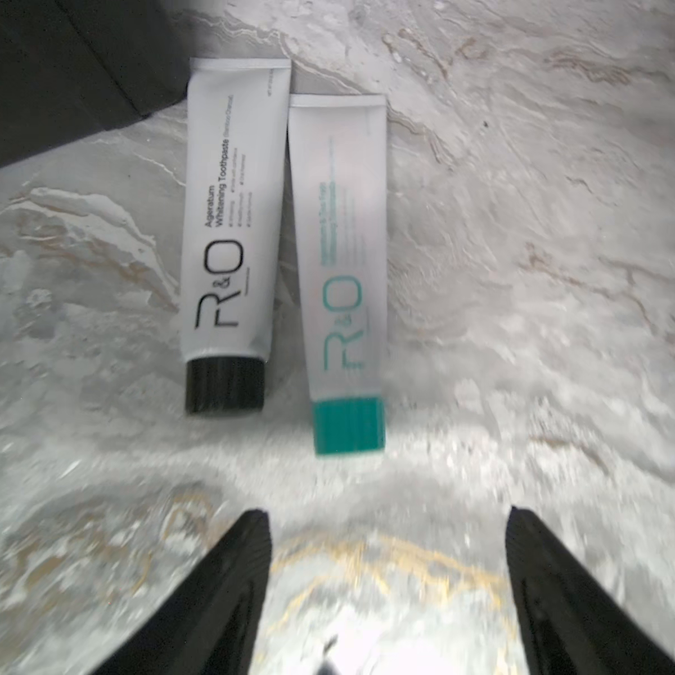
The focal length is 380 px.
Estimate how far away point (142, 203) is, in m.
0.17
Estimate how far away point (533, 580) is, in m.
0.08
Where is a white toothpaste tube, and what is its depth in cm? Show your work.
Position in the image: (337, 125)
Edges: (337, 95), (339, 452)
Size in pixels = √((339 − 337)² + (452 − 95)²) = 357 px
Physical size ≈ 16.2 cm
Depth = focal length × physical size / size in pixels = 380 × 16.2 / 357 = 17.2 cm
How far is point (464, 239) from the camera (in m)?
0.18
